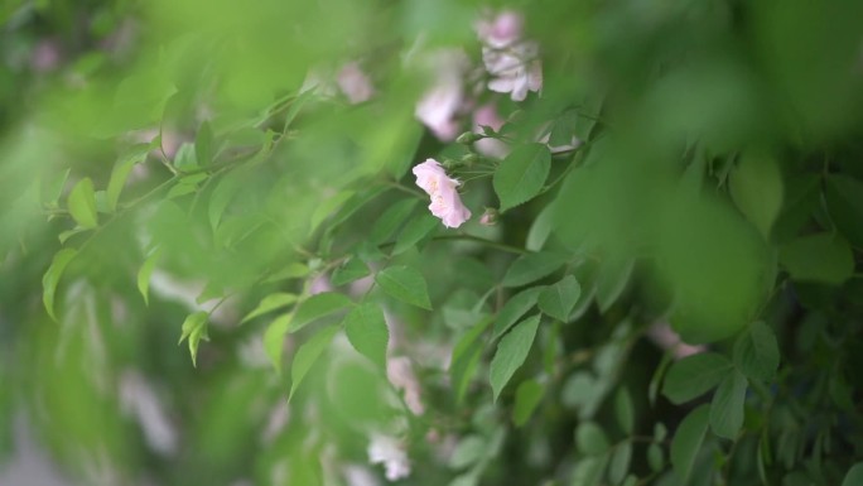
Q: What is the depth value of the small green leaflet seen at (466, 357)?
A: 0.899 metres.
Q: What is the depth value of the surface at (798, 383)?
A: 0.964 metres.
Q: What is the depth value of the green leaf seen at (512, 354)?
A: 0.706 metres.
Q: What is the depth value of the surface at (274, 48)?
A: 0.459 metres.
